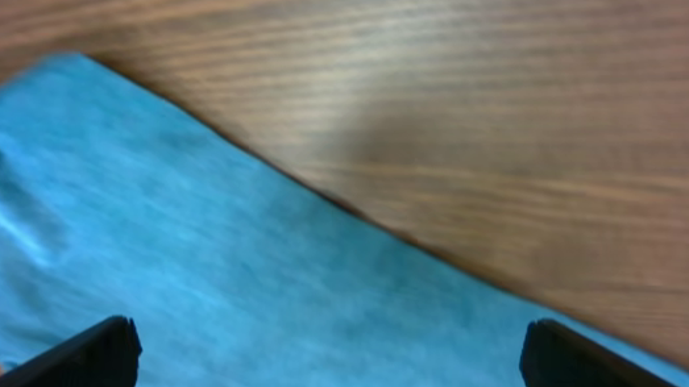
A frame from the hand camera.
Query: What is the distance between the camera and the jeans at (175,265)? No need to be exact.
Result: It's roughly 0.31 m from the lens.
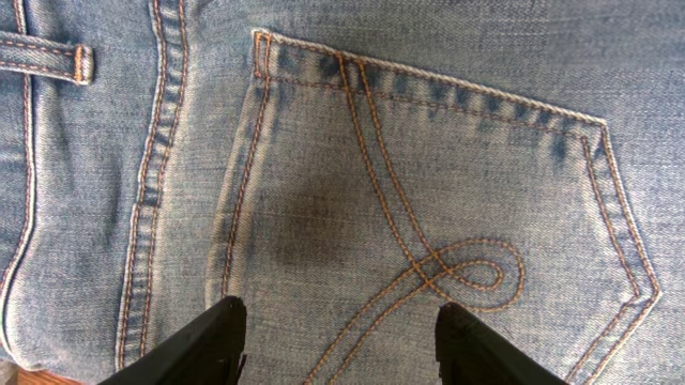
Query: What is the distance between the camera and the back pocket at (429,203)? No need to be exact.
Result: It's roughly 0.11 m from the lens.
